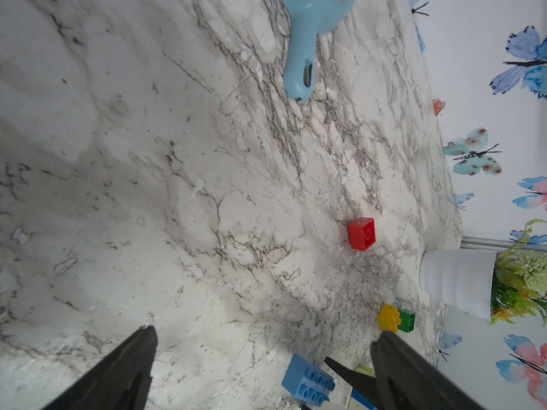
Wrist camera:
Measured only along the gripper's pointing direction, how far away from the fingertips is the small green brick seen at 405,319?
22.4 cm
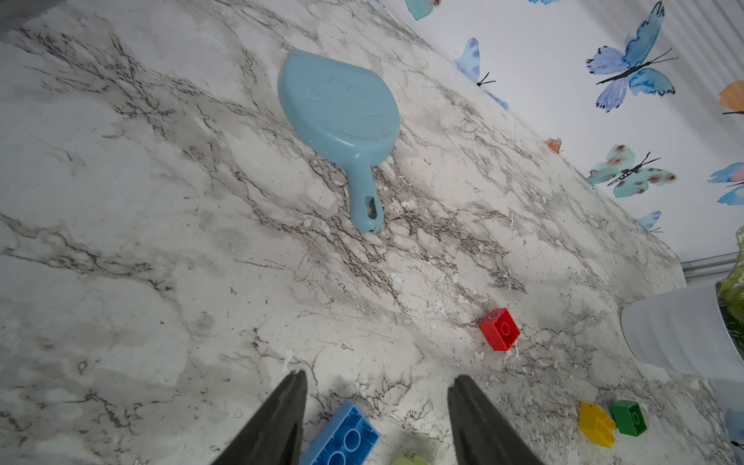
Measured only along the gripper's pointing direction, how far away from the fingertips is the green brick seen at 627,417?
13.9 cm
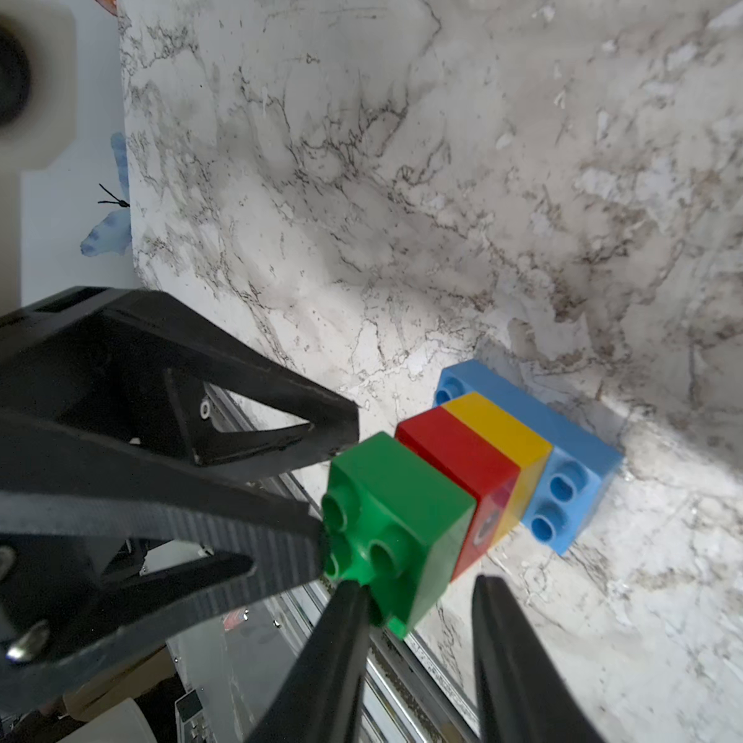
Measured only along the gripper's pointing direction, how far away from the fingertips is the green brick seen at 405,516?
0.7 cm
